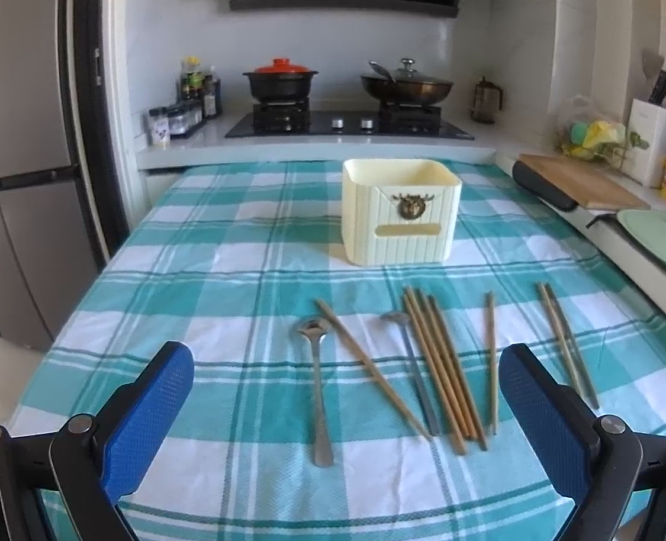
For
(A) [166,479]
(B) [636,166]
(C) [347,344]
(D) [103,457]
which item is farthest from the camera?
(B) [636,166]

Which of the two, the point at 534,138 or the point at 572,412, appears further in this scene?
the point at 534,138

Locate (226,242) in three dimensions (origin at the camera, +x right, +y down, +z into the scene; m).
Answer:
(-0.177, -0.044, 0.588)

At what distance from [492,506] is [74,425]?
0.29 meters

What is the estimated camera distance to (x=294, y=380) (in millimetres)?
357

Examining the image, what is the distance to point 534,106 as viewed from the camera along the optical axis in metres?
1.02

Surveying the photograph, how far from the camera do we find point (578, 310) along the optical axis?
43.4cm

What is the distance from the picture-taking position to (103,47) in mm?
653

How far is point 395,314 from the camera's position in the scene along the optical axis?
17.05 inches

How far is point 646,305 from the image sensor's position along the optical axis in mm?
420

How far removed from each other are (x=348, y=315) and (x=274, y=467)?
214 millimetres

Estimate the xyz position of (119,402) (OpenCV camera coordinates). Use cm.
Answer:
(-5.5, 3.5, 7.8)

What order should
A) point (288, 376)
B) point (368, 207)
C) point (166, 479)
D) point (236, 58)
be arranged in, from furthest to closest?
point (236, 58), point (368, 207), point (288, 376), point (166, 479)

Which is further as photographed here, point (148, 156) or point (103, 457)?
point (148, 156)

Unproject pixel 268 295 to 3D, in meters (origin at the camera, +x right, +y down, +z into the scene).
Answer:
(-0.084, 0.033, 0.474)

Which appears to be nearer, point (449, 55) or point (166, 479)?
point (166, 479)

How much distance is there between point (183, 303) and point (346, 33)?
127.5cm

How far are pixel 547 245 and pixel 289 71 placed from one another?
89.0 cm

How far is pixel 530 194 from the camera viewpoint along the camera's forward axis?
79.3 cm

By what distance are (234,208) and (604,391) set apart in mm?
687

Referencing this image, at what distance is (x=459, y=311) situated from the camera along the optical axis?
44.9 cm

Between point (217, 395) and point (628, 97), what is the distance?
1.28 metres

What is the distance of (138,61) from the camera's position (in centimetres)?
81.5
